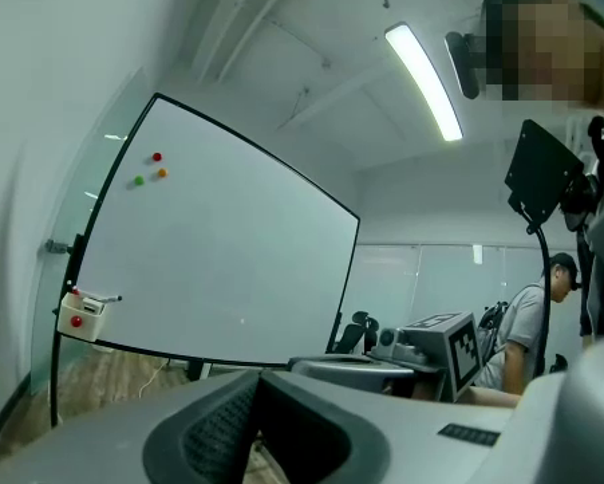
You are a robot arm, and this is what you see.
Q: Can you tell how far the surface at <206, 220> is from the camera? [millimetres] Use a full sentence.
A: From the viewpoint of this photo, the surface at <206, 220> is 658 mm away.
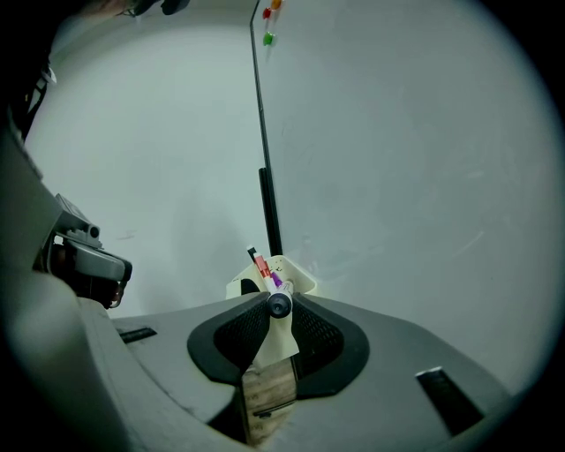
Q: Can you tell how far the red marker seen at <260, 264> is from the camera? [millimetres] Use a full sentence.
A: From the viewpoint of this photo, the red marker seen at <260, 264> is 203 mm away.
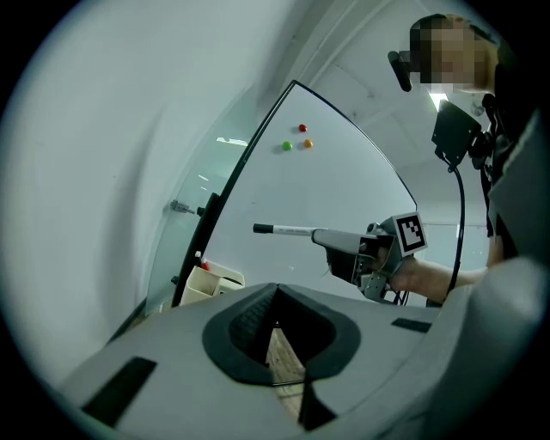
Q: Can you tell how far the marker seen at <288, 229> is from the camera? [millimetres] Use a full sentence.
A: From the viewpoint of this photo, the marker seen at <288, 229> is 236 mm away.
